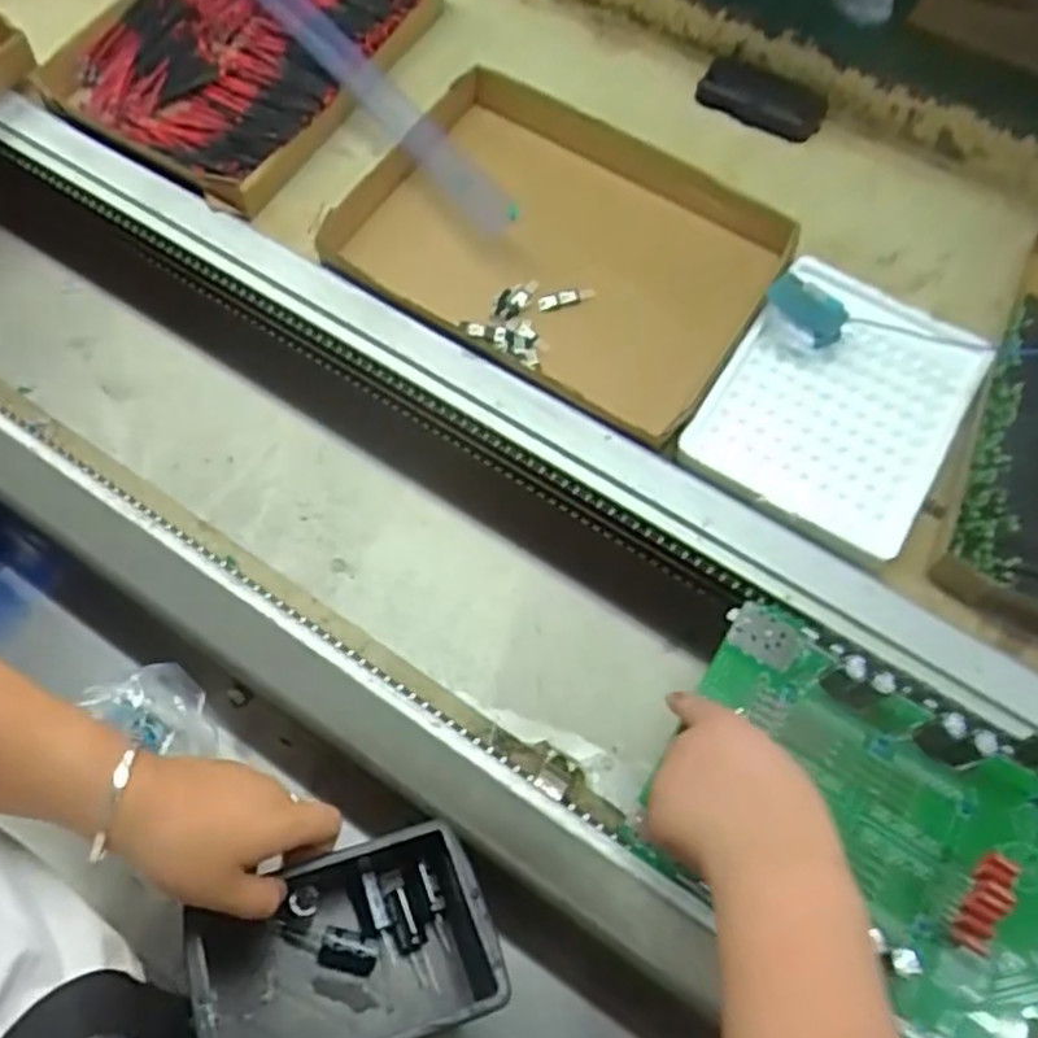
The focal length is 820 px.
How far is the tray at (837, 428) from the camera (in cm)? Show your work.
Endpoints: (888, 295), (779, 516)
Physical size: about 17.5 cm
Size in the image = sqrt((888 - 779)^2 + (516 - 295)^2) = 246 px
Depth = focal length * physical size / size in the image = 820 * 17.5 / 246 = 58.3 cm
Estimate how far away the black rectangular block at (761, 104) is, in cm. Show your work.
Endpoints: (702, 75), (821, 124)
Physical size: about 10.9 cm
Size in the image = sqrt((821 - 702)^2 + (124 - 75)^2) = 129 px
Depth = focal length * physical size / size in the image = 820 * 10.9 / 129 = 69.3 cm
